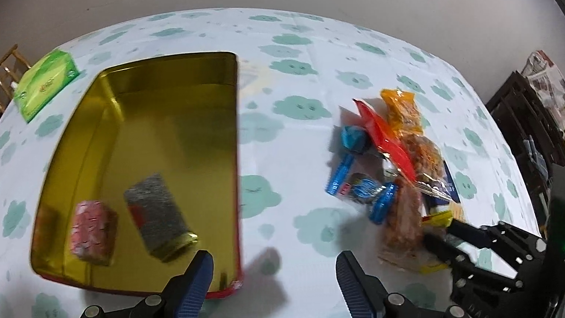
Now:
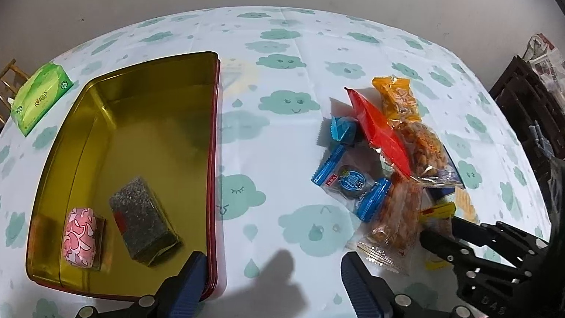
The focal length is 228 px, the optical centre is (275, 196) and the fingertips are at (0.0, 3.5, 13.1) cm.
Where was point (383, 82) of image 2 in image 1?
[390, 94]
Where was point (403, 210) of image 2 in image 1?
[409, 214]
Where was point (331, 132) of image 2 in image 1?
[342, 139]
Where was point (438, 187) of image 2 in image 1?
[437, 196]
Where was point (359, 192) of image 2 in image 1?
[371, 198]
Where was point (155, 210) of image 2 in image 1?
[175, 206]
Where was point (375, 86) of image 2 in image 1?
[383, 98]
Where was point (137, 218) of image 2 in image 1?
[157, 212]
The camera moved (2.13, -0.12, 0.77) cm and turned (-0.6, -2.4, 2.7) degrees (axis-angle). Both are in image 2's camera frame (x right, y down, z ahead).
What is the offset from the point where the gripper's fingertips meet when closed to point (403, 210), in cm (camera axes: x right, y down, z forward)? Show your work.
In image 1: (409, 214)
Lens distortion: too large to triangulate
Depth by eye ≈ 17.7 cm
Right of the camera ≈ 11.2 cm
Down from the camera ≈ 1.2 cm
Offset = (right, down, depth) − fingertips = (11.2, 1.2, 17.7) − (0.0, 3.5, 13.1) = (11.2, -2.3, 4.6) cm
Between the fingers? no
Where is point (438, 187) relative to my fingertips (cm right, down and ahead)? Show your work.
In image 1: (437, 196)
Lens distortion: too large to triangulate
Depth by eye ≈ 18.5 cm
Right of the camera ≈ 16.3 cm
Down from the camera ≈ -0.9 cm
Offset = (right, down, depth) − fingertips = (16.3, -0.9, 18.5) − (0.0, 3.5, 13.1) = (16.3, -4.4, 5.4) cm
Between the fingers? no
